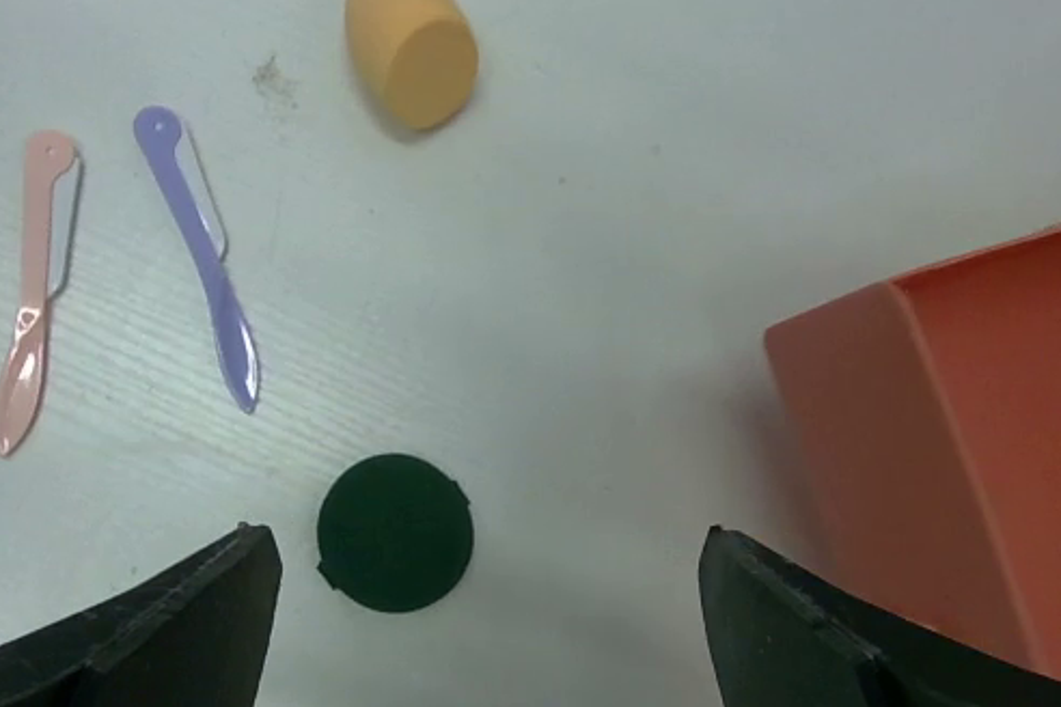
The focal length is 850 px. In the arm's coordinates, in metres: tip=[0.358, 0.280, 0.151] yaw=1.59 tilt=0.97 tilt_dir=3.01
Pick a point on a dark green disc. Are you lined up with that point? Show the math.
Dark green disc: at (395, 535)
Where the gripper would land if lowered vertically: (403, 532)
Gap right in the picture: about -0.003 m
Gap up in the picture: about -0.001 m
Picture right, in the arm's axes = (cos(yaw), sin(yaw)) = (cos(1.59), sin(1.59)) = (-0.019, 1.000)
Picture up, in the arm's axes = (-sin(yaw), cos(yaw)) = (-1.000, -0.019)
Move = gap right * picture right + gap up * picture up = -0.003 * (-0.019, 1.000) + (-0.001) * (-1.000, -0.019) = (0.001, -0.003) m
Goal = tip + move = (0.358, 0.280) + (0.001, -0.003) = (0.359, 0.277) m
Distance to move = sqrt(0.001^2 + (-0.003)^2) = 0.003 m
Lined up (within 0.02 m)? 0.003 < 0.02, so yes
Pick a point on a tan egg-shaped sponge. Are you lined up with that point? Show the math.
Tan egg-shaped sponge: at (408, 44)
Where the gripper would land if lowered vertically: (403, 532)
Gap right in the picture: about -0.003 m
Gap up in the picture: about 0.152 m
Picture right, in the arm's axes = (cos(yaw), sin(yaw)) = (cos(1.59), sin(1.59)) = (-0.019, 1.000)
Picture up, in the arm's axes = (-sin(yaw), cos(yaw)) = (-1.000, -0.019)
Move = gap right * picture right + gap up * picture up = -0.003 * (-0.019, 1.000) + 0.152 * (-1.000, -0.019) = (-0.152, -0.006) m
Goal = tip + move = (0.358, 0.280) + (-0.152, -0.006) = (0.206, 0.274) m
Distance to move = sqrt((-0.152)^2 + (-0.006)^2) = 0.152 m
Lined up (within 0.02 m)? 0.152 >= 0.02, so no
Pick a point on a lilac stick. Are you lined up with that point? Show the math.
Lilac stick: at (201, 257)
Where the gripper would land if lowered vertically: (403, 532)
Gap right in the picture: about -0.067 m
Gap up in the picture: about 0.091 m
Picture right, in the arm's axes = (cos(yaw), sin(yaw)) = (cos(1.59), sin(1.59)) = (-0.019, 1.000)
Picture up, in the arm's axes = (-sin(yaw), cos(yaw)) = (-1.000, -0.019)
Move = gap right * picture right + gap up * picture up = -0.067 * (-0.019, 1.000) + 0.091 * (-1.000, -0.019) = (-0.090, -0.069) m
Goal = tip + move = (0.358, 0.280) + (-0.090, -0.069) = (0.268, 0.211) m
Distance to move = sqrt((-0.090)^2 + (-0.069)^2) = 0.113 m
Lined up (within 0.02 m)? 0.113 >= 0.02, so no
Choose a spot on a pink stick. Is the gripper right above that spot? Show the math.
Pink stick: at (35, 287)
Where the gripper would land if lowered vertically: (403, 532)
Gap right in the picture: about -0.118 m
Gap up in the picture: about 0.079 m
Picture right, in the arm's axes = (cos(yaw), sin(yaw)) = (cos(1.59), sin(1.59)) = (-0.019, 1.000)
Picture up, in the arm's axes = (-sin(yaw), cos(yaw)) = (-1.000, -0.019)
Move = gap right * picture right + gap up * picture up = -0.118 * (-0.019, 1.000) + 0.079 * (-1.000, -0.019) = (-0.077, -0.120) m
Goal = tip + move = (0.358, 0.280) + (-0.077, -0.120) = (0.281, 0.160) m
Distance to move = sqrt((-0.077)^2 + (-0.120)^2) = 0.143 m
Lined up (within 0.02 m)? 0.143 >= 0.02, so no
